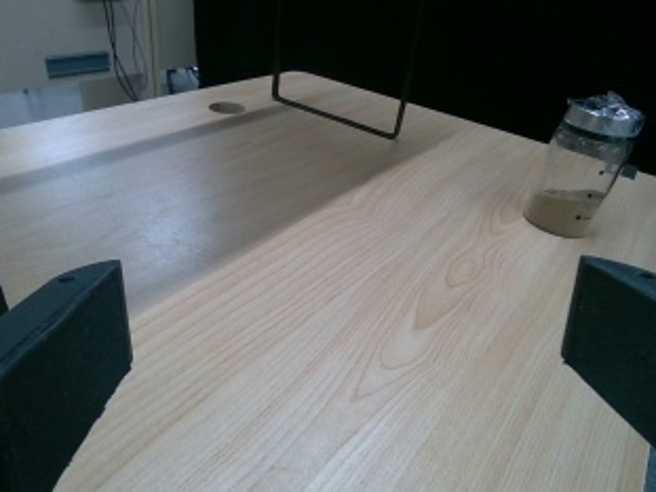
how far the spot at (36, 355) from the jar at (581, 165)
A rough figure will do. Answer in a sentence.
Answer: The 3D distance between the spot at (36, 355) and the jar at (581, 165) comes to 465 mm.
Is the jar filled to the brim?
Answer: No, the jar is mostly empty, with only a layer of tan material at the bottom.
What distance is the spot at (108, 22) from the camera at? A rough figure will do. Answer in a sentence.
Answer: The spot at (108, 22) is at a depth of 1498 mm.
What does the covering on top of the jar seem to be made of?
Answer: Crinkled metal foil
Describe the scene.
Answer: A light table with a wood-grain surface fills most of the view, with a clear jar at the right and a thin dark frame near the back edge. Two dark gripper fingers reach in from the left and right. Behind the table are a black backdrop and, at the upper left, a pale wall with hanging cables.
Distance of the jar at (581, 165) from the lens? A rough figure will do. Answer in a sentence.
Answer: In camera coordinates, the jar at (581, 165) has a depth of 429 mm.
